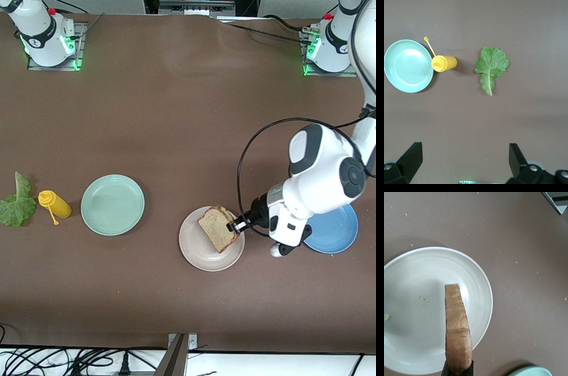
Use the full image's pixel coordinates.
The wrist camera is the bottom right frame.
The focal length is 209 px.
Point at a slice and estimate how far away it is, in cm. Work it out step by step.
Pixel: (457, 329)
Edges: (445, 330), (469, 329)
Apparent size = sqrt((469 - 445)**2 + (330 - 329)**2) = 24 px
Real size ~ 1.7 cm
Distance = focal length * real size / apparent size = 209 * 1.7 / 24 = 14.8 cm
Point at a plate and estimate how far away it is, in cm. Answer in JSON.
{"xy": [399, 323], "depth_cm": 30.5}
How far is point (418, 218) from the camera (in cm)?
28.3
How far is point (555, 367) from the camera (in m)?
0.55
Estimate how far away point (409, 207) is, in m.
0.27
